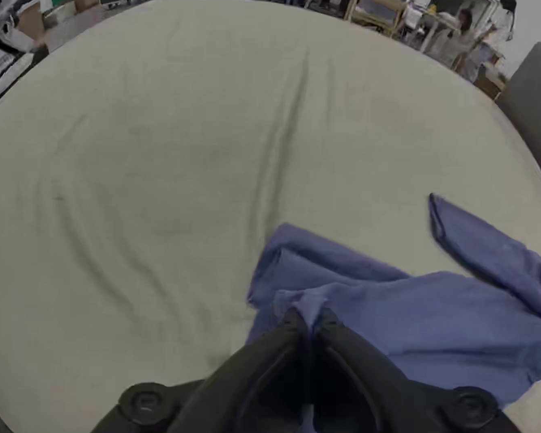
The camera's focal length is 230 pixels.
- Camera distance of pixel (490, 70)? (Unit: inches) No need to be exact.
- Around 99 in.
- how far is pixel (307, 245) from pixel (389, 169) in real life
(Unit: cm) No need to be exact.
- I'd say 17 cm.
